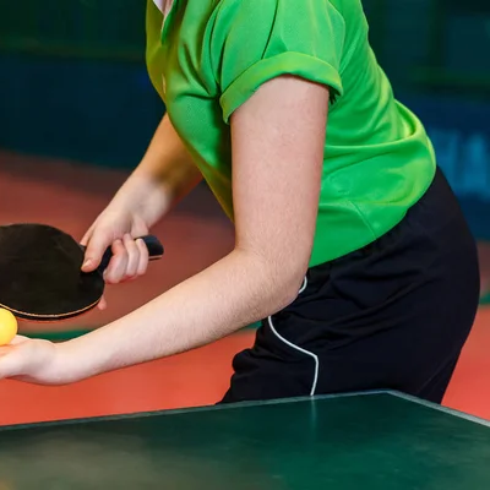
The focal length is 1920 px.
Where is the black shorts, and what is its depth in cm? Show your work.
Position in the image: (374, 314)
Endpoints: (222, 402), (474, 248)
Apparent span = sqrt((474 - 222)^2 + (402 - 248)^2) = 295 px
Actual span ≈ 31.7 cm
Distance from the camera = focal length * actual span / apparent span = 1920 * 31.7 / 295 = 206.3 cm
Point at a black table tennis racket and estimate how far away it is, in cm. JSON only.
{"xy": [38, 272], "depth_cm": 211.0}
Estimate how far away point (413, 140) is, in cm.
204.2
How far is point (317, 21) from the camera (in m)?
1.837
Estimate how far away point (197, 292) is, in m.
1.827
